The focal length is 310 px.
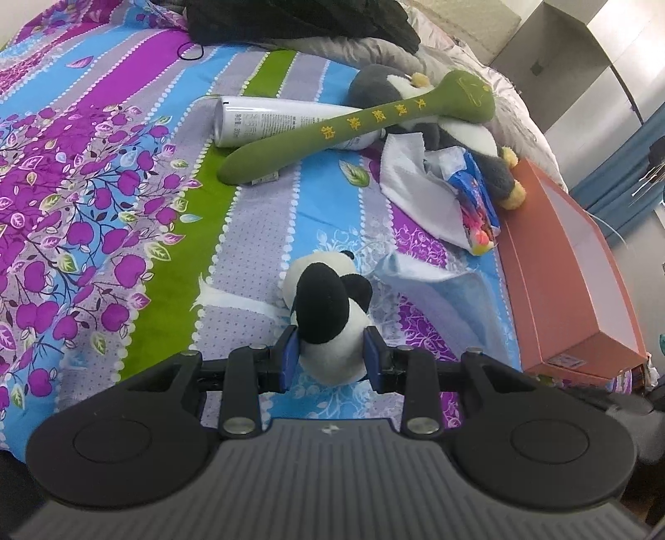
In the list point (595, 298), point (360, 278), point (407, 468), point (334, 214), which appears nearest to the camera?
point (407, 468)

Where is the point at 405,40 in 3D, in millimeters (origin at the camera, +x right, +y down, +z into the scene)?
(164, -489, 550)

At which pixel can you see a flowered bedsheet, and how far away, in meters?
(104, 216), 0.205 meters

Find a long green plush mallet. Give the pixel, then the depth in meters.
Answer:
(357, 120), 0.332 meters

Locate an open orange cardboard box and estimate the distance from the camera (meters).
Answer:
[552, 266], 0.335 meters

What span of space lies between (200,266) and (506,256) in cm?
42.2

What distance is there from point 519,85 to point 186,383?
251.1 cm

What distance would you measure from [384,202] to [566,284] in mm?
257

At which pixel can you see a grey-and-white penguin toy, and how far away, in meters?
(465, 137), 0.404 meters

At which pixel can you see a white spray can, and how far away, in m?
(266, 120), 0.302 m

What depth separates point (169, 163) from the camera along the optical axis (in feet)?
0.875

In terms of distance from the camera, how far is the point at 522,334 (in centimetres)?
34.6

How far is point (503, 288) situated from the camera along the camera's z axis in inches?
15.51

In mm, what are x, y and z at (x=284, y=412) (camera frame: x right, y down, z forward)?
(-33, 107, 199)

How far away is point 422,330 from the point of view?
0.958 feet

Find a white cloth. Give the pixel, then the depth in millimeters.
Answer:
(411, 182), 385 millimeters

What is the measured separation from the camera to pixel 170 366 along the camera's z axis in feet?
0.273

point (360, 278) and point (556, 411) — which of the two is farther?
point (360, 278)

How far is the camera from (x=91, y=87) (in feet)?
0.881

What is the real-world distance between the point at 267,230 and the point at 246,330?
0.311 ft

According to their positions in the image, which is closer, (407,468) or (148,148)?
(407,468)

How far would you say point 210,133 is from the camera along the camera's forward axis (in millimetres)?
316

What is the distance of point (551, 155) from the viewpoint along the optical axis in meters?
1.004
